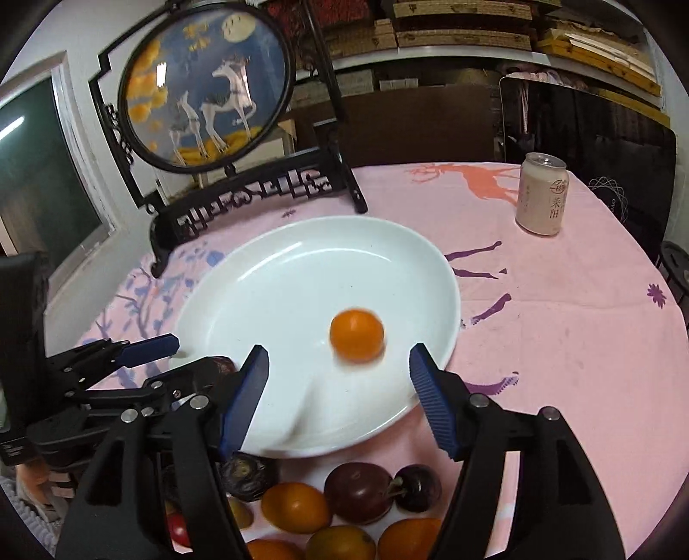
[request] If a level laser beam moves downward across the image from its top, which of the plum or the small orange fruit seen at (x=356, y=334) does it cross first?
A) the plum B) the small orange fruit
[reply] B
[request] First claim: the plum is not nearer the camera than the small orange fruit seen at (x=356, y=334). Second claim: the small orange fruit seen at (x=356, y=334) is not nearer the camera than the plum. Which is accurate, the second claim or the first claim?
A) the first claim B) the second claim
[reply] B
